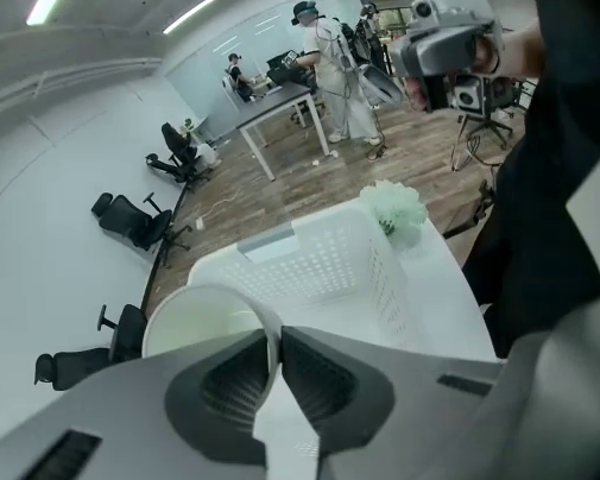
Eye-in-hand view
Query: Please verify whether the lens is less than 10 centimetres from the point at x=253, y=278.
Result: No.
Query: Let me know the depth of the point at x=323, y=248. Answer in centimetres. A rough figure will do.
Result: Estimated at 24 centimetres.
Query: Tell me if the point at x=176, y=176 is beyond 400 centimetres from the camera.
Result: No.
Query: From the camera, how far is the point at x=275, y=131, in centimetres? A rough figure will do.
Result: Roughly 310 centimetres from the viewpoint.
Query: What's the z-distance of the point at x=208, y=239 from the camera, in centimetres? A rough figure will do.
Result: It's 204 centimetres away.
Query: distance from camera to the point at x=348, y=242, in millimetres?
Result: About 238 millimetres from the camera.
